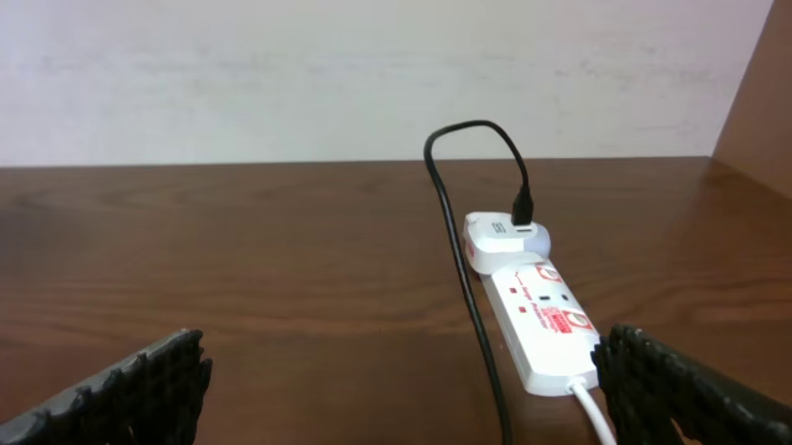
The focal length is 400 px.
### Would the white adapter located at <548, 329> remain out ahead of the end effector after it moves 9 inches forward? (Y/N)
N.

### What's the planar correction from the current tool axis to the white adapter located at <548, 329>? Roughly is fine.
Right by 11 centimetres; down by 12 centimetres.

